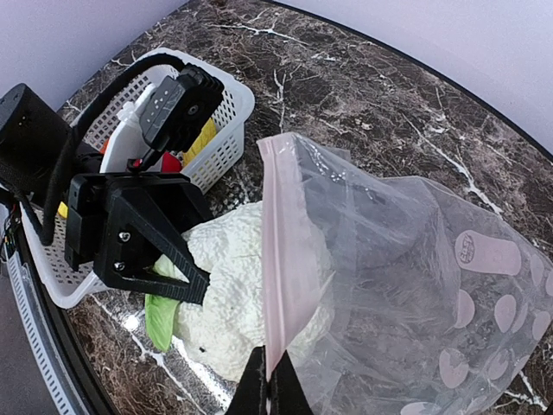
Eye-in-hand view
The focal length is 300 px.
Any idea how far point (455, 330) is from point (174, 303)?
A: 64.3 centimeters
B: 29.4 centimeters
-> B
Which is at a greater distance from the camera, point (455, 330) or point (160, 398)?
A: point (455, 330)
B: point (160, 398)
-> B
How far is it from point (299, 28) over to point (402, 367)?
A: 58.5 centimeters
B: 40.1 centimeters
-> A
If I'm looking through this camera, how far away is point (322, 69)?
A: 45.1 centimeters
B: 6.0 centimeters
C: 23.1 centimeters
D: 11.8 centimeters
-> A
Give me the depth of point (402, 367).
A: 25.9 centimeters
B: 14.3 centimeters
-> A
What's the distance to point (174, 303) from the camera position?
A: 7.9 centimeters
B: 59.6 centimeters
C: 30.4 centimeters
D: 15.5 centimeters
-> D
